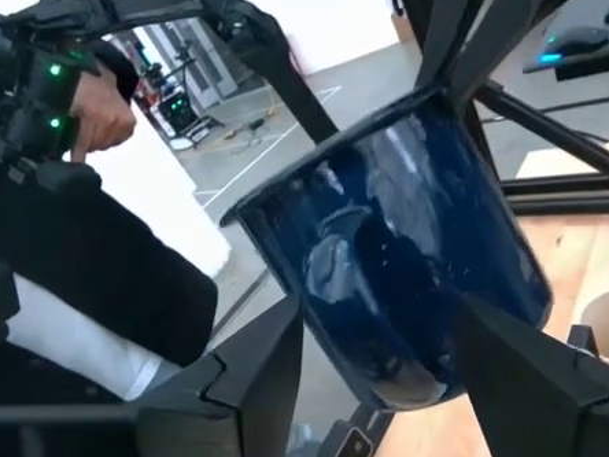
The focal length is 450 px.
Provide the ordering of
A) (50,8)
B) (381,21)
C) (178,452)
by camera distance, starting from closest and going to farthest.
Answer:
(178,452) < (50,8) < (381,21)

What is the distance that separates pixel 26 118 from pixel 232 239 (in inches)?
115.16

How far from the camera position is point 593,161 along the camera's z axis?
54.3 cm

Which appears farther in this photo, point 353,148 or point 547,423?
point 353,148

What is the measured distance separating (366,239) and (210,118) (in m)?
6.015

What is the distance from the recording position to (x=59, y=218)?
0.646 m

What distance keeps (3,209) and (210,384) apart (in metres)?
0.664

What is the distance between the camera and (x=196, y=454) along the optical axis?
0.047m

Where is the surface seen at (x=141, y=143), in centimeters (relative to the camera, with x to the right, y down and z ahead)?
(-94.8, -49.9, 273.6)

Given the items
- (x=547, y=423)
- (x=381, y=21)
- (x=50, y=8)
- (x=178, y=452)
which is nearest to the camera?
(x=178, y=452)

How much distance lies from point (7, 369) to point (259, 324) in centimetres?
64.2

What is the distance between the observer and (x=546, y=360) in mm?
69

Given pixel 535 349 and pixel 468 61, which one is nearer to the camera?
pixel 535 349

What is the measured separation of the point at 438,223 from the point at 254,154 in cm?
453.4

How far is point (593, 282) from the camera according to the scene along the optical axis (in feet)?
1.622

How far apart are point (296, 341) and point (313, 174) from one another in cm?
4.7

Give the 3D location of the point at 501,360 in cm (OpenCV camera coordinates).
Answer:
(3.6, 2.4, 7.9)

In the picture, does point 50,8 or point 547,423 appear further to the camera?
point 50,8

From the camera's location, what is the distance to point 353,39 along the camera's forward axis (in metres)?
5.251

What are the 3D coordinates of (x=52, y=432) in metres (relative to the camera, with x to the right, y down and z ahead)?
(-0.021, 0.017, 0.038)

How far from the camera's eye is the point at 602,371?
65 millimetres

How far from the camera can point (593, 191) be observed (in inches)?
23.89

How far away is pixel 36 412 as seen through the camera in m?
0.038
